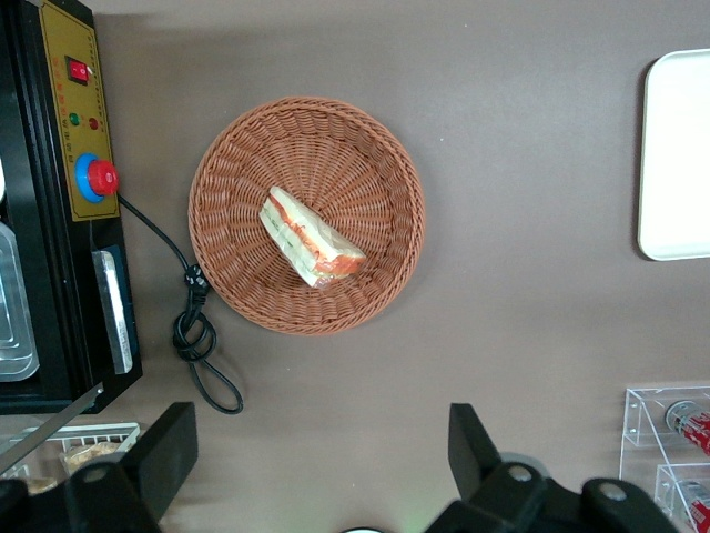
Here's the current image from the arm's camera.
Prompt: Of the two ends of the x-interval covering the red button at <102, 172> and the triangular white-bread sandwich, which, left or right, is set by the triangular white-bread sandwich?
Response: right

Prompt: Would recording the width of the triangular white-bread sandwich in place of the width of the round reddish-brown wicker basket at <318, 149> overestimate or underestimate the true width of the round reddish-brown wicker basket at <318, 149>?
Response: underestimate

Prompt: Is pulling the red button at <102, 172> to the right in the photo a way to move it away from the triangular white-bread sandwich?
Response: no

